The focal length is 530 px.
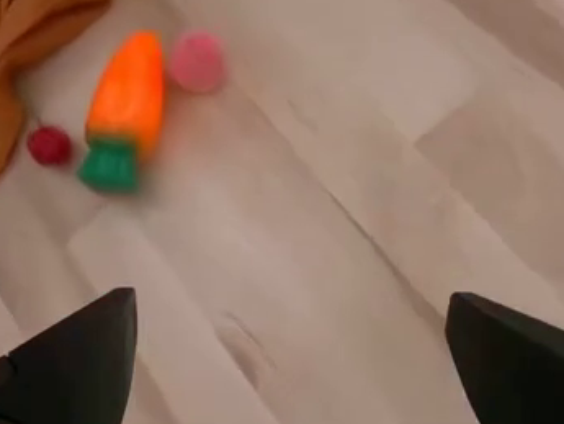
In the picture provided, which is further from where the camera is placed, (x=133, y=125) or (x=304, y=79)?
(x=304, y=79)

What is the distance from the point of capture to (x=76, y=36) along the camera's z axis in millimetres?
321

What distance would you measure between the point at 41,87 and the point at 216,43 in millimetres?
120

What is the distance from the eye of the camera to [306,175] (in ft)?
0.92

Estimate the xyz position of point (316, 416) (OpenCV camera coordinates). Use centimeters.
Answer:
(1.6, 9.9, 25.7)

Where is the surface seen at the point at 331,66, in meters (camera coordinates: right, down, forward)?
(0.025, -0.078, 0.291)

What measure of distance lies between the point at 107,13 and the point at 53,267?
158mm

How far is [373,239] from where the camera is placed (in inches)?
10.61

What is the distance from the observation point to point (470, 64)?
28.0cm

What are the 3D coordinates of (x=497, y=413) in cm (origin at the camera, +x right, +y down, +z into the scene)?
(3.7, 3.5, 9.5)

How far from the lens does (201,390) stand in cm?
26.7

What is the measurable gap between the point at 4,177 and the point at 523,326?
306 mm

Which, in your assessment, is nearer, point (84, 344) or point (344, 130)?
point (84, 344)

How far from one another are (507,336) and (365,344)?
6.85 inches

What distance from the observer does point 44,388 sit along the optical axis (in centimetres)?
6.3

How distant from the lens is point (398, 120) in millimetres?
280

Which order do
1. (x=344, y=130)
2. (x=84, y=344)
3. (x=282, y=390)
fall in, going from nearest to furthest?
(x=84, y=344)
(x=282, y=390)
(x=344, y=130)

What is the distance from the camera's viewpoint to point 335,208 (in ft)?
0.90

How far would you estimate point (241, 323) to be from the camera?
0.889 feet

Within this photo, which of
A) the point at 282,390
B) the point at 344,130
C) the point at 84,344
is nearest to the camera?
the point at 84,344

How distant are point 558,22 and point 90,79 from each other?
25.5 cm

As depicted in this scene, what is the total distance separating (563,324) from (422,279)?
63 millimetres

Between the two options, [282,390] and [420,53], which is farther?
[420,53]
